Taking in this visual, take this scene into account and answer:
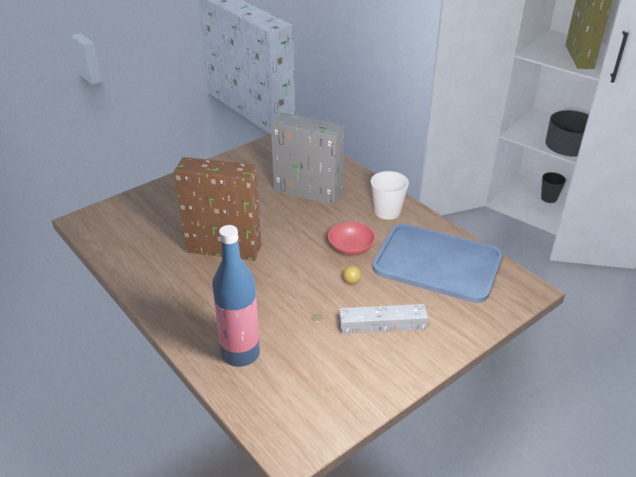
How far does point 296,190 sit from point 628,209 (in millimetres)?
1251

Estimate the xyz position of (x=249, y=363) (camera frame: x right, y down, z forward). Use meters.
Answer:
(-0.132, 0.240, 1.337)

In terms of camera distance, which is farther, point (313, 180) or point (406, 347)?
point (313, 180)

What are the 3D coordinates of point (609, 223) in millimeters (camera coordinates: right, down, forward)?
(1002, -51, 2401)

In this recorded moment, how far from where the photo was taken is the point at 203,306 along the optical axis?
1463 mm

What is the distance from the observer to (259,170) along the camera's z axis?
1868 mm

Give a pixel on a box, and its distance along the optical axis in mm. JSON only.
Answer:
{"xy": [383, 319], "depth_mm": 1387}

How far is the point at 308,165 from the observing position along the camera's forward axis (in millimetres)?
1699

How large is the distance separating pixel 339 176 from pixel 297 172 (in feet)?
0.34

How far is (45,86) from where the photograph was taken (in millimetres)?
3624

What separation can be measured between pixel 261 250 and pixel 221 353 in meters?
0.33

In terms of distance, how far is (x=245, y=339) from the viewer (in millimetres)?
1292

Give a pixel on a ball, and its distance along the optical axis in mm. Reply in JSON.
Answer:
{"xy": [352, 274], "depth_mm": 1491}

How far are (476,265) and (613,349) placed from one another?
91.2cm

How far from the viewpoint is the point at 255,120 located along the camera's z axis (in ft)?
10.81

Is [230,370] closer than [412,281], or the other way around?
[230,370]

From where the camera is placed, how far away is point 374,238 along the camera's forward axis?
158.9 cm

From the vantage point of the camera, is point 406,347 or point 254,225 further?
point 254,225

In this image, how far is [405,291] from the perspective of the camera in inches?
59.05
